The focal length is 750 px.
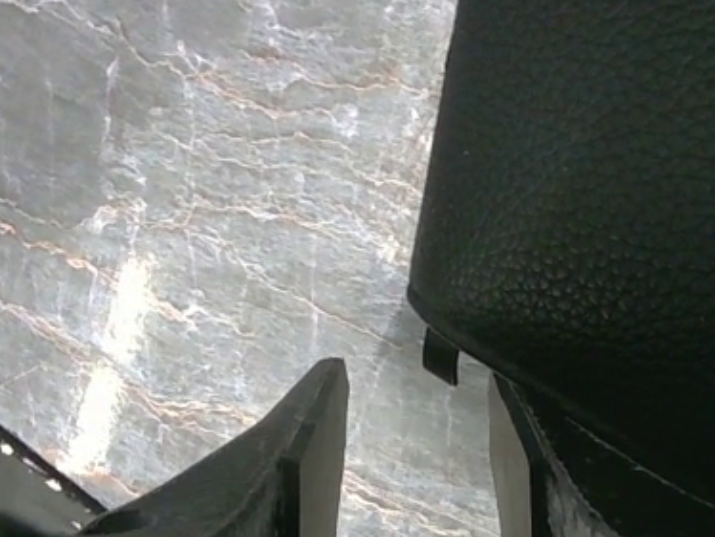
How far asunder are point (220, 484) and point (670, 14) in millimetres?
82

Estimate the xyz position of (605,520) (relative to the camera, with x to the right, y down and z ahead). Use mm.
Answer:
(24, 25, 71)

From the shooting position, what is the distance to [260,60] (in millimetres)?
155

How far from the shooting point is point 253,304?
0.574 feet

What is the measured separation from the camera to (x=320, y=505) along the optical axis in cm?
10.2

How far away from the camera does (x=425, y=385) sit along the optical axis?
0.16m

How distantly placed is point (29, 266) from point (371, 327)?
0.10 m

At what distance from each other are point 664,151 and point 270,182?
89 mm

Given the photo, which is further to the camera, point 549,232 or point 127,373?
point 127,373

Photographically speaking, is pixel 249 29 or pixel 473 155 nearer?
pixel 473 155

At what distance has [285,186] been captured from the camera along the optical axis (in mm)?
161

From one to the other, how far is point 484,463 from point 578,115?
0.275 ft

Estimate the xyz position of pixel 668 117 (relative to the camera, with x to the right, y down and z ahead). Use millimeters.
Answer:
(42, -20, 96)

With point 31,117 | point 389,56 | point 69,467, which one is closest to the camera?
point 389,56

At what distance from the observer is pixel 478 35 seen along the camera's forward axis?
11.5 centimetres

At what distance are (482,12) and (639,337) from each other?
0.06 m

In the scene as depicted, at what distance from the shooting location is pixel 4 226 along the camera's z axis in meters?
0.21

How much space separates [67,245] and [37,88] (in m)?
0.04

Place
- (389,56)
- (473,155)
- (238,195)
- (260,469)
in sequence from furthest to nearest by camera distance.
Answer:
(238,195), (389,56), (473,155), (260,469)

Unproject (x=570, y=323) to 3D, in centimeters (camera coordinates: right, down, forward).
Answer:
(3.2, 0.8, 11.0)

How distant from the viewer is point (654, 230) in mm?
100

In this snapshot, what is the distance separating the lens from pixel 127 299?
19.3 cm
